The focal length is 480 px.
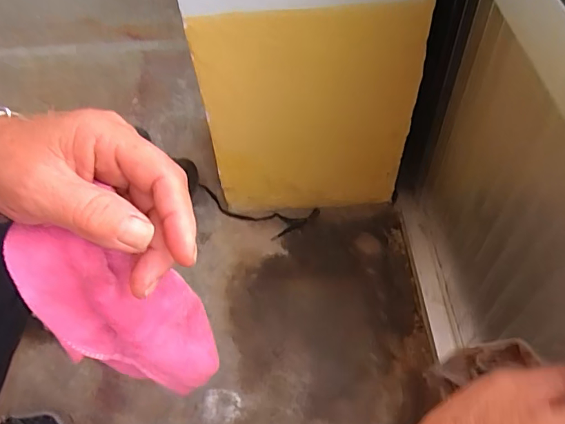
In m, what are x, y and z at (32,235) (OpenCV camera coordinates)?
(-0.121, 0.011, 0.233)

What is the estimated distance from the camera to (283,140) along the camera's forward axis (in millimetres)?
624

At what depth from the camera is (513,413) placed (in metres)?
0.24

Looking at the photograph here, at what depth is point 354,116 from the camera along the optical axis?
595 millimetres

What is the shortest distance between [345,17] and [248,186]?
0.962ft

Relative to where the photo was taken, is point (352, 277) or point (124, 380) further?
point (352, 277)

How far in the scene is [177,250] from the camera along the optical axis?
219 mm

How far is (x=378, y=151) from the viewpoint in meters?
0.64

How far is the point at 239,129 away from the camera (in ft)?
2.00

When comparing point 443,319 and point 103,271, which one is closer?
point 103,271

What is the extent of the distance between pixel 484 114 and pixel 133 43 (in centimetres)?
78.9

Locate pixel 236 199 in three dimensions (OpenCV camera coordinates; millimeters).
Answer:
(-69, -18, 720)

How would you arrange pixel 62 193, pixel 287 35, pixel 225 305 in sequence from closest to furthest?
pixel 62 193
pixel 287 35
pixel 225 305

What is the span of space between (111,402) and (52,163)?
0.46m

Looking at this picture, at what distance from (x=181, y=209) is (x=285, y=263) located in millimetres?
480

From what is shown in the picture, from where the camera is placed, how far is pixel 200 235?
2.389 feet

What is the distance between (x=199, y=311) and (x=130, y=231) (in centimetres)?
12.8

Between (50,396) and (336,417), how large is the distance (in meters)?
0.35

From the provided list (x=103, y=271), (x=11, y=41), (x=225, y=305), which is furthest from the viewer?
(x=11, y=41)

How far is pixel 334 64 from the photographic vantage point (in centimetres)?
52.4

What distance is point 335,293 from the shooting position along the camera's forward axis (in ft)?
2.15

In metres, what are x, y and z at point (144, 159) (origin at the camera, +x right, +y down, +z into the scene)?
(-0.063, -0.024, 0.221)
